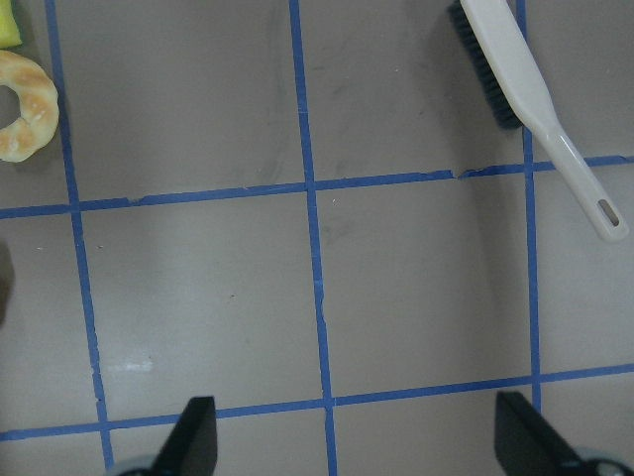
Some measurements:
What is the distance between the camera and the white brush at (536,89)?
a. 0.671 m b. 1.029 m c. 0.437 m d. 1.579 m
c. 0.437 m

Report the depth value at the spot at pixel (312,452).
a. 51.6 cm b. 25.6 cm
a. 51.6 cm

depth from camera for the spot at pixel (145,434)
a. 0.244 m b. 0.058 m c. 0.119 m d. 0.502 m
d. 0.502 m

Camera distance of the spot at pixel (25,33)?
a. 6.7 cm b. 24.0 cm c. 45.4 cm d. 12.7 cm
c. 45.4 cm

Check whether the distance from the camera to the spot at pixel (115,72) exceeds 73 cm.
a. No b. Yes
a. No

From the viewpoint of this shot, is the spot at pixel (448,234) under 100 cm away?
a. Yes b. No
a. Yes

